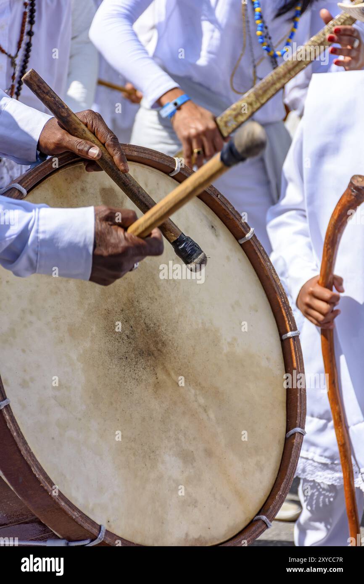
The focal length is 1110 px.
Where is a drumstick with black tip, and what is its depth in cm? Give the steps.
Pixel: (112, 170)
Endpoints: (27, 72), (200, 263)
Size in the image = √((200 − 27)² + (263 − 72)²) = 258 px
Physical size ≈ 36.6 cm
Distance from the camera = focal length × physical size / size in the image = 1110 × 36.6 / 258 = 157.5 cm
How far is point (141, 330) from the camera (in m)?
1.655
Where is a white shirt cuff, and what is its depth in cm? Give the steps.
Pixel: (66, 242)
Endpoints: (64, 277), (67, 209)
Size in the image = √((67 − 64)² + (277 − 209)²) = 68 px
Physical size ≈ 8.7 cm
Distance from the camera = focal length × physical size / size in the image = 1110 × 8.7 / 68 = 142.0 cm
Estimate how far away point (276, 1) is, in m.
2.276
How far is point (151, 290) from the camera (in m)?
1.678
